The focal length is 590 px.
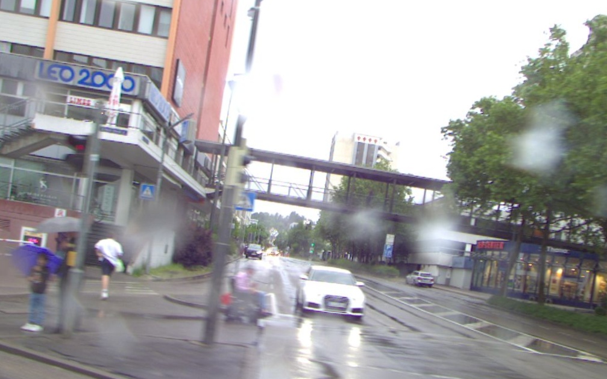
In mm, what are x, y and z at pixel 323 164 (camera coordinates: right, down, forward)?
(1549, -1771, 47547)

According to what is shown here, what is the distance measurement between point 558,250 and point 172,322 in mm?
50206

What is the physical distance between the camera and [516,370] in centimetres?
1118

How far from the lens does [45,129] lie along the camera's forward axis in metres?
25.7

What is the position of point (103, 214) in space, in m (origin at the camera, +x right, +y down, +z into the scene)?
(-9.31, 1.15, 27.78)

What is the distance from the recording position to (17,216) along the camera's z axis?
79.6 ft

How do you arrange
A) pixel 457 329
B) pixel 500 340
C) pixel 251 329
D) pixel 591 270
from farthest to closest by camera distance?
pixel 591 270
pixel 457 329
pixel 500 340
pixel 251 329

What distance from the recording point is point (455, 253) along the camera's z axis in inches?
2994

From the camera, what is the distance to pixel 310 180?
5028 centimetres

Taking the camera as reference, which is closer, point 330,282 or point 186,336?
point 186,336

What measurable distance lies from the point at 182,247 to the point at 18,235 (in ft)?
31.4

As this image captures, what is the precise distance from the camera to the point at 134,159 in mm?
29765

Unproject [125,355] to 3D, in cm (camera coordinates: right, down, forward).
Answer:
(-238, 214, 774)

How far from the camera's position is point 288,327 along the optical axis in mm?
13869

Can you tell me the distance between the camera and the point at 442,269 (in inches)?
2881

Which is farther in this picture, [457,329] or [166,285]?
[166,285]

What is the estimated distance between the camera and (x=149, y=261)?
25.3 metres

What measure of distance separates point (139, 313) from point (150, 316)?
1.78ft

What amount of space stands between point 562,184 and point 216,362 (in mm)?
25457

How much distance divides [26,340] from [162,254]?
21.5 metres

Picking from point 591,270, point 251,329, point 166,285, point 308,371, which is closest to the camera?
point 308,371

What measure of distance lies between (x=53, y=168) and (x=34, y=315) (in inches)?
1153
